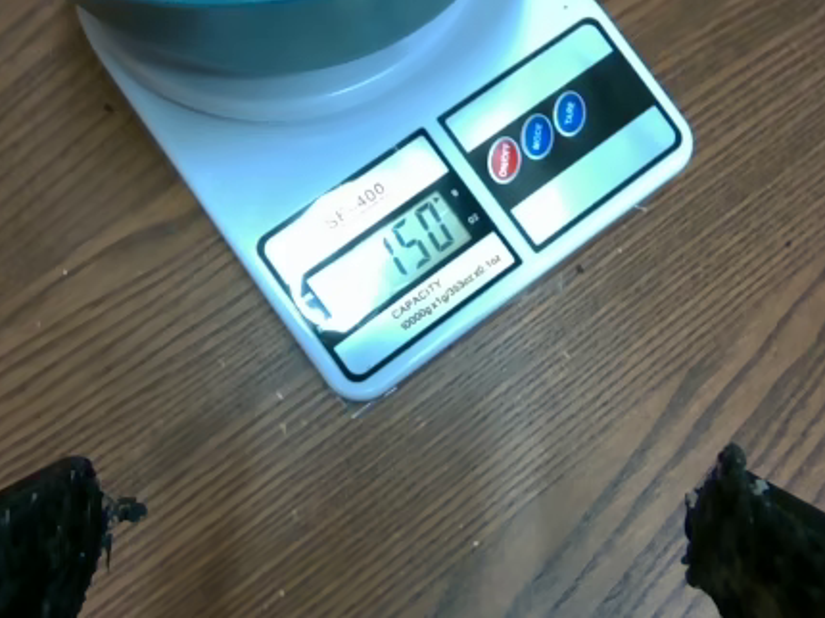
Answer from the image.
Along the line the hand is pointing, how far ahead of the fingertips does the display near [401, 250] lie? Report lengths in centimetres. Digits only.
11

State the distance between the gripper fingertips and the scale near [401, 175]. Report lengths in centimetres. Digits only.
13

